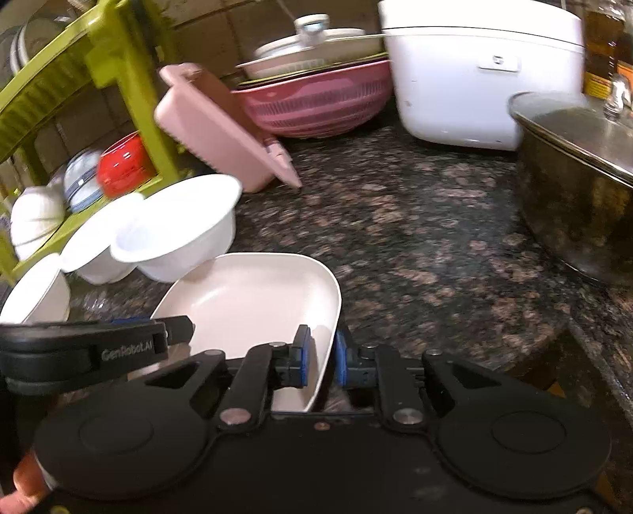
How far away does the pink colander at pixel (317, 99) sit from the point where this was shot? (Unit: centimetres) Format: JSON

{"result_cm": 33.8}

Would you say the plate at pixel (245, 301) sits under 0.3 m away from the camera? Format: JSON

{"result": true}

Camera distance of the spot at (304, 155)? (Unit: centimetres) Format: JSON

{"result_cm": 39.7}

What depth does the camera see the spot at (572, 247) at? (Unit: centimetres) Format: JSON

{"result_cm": 14.6}

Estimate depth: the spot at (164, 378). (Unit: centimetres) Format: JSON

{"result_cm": 6.9}

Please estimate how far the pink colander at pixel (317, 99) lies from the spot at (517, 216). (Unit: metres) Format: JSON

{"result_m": 0.273}

